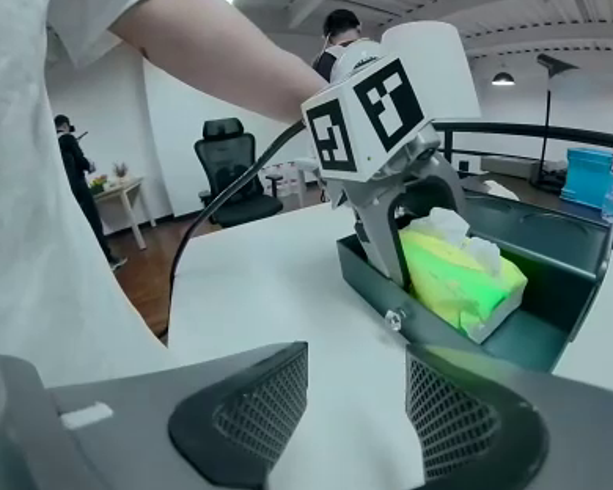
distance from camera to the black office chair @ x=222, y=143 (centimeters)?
190.6 cm
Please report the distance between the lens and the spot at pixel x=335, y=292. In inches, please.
11.4 in
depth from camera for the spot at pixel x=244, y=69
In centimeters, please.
19.6 cm
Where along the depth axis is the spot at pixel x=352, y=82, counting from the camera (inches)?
4.9 in
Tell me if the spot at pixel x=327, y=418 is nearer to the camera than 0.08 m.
no
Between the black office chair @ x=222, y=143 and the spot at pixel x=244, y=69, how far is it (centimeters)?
195.4 cm
